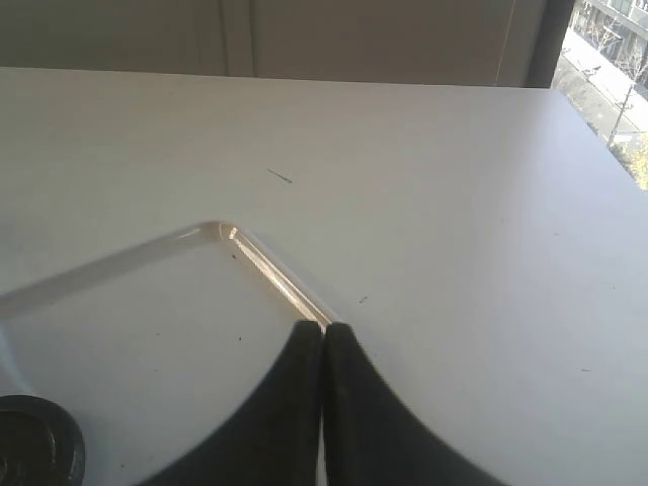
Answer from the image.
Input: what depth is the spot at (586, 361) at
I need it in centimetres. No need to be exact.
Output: 32 cm.
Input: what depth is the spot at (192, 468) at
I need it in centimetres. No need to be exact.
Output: 6 cm.
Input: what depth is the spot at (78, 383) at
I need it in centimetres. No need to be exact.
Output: 31 cm.
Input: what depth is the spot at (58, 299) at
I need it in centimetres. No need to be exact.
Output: 36 cm.
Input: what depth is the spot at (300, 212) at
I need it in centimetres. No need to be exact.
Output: 46 cm.
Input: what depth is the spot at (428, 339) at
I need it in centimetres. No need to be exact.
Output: 33 cm.
